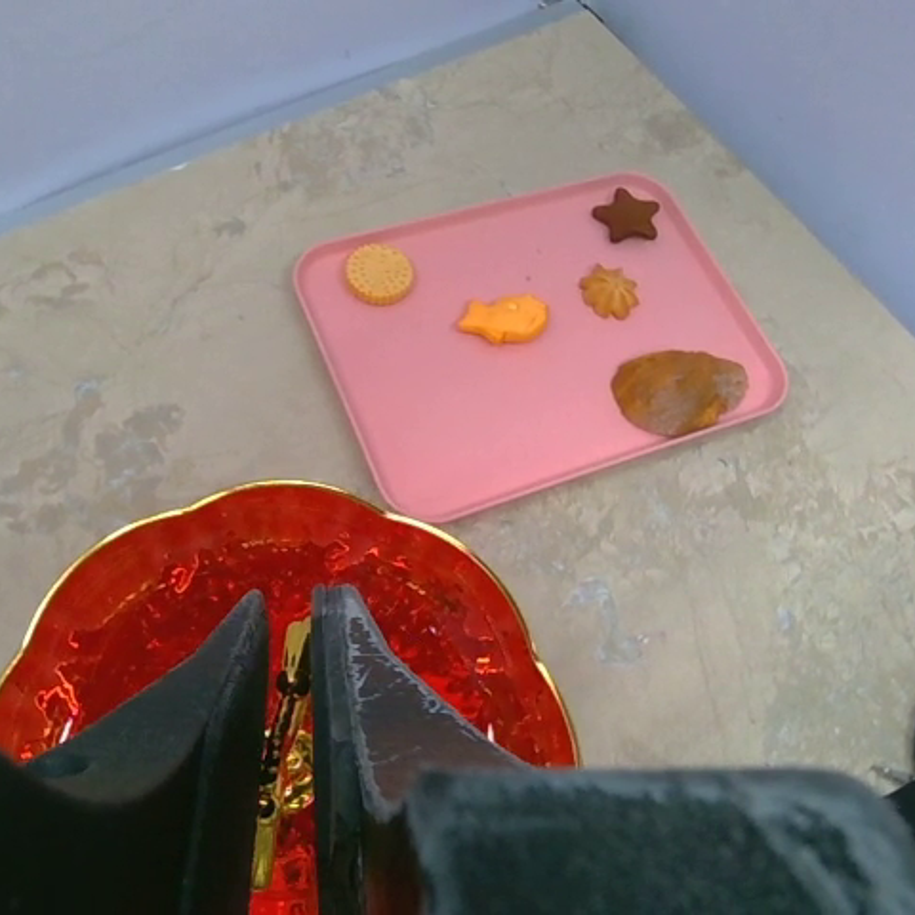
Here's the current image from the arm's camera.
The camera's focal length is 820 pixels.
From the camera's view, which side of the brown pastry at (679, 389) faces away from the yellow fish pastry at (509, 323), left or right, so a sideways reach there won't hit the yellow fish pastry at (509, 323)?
right
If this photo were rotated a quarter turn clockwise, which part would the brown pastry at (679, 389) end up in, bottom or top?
bottom
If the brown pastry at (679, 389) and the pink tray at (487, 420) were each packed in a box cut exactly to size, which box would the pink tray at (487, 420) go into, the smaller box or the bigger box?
the bigger box
